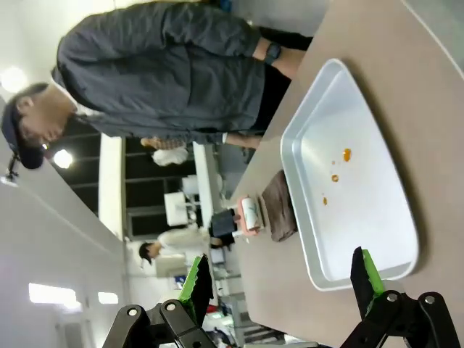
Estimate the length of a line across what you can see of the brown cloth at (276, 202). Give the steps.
True span ~ 16.6 cm
Endpoints: (271, 180), (285, 239)
Span in pixels = sqrt((285 - 271)**2 + (239 - 180)**2) = 61 px
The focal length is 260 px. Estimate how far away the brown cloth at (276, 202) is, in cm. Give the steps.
Depth = focal length * true span / span in pixels = 260 * 16.6 / 61 = 70.8 cm
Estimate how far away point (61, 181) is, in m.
2.96
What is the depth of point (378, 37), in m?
0.29
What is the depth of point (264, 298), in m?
0.89
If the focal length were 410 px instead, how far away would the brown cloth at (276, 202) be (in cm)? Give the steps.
Depth = focal length * true span / span in pixels = 410 * 16.6 / 61 = 111.6 cm
